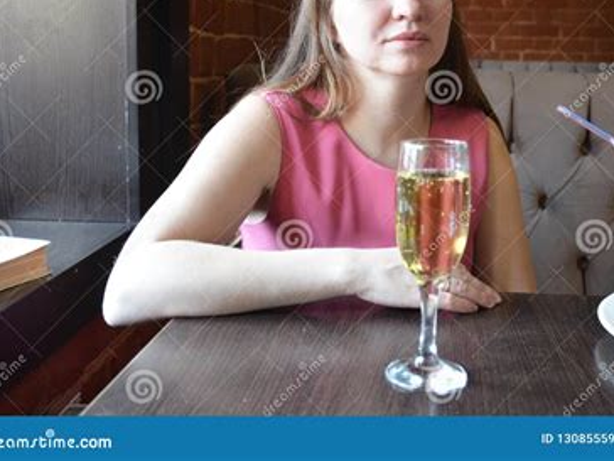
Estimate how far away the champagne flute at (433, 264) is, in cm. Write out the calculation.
Edges: (436, 138), (431, 398)
True size ≈ 22.3 cm
Apparent size = √((436 - 431)² + (398 - 138)²) = 260 px
Focal length ≈ 750 px
Distance from the camera = focal length × true size / apparent size = 750 × 22.3 / 260 = 64.3 cm
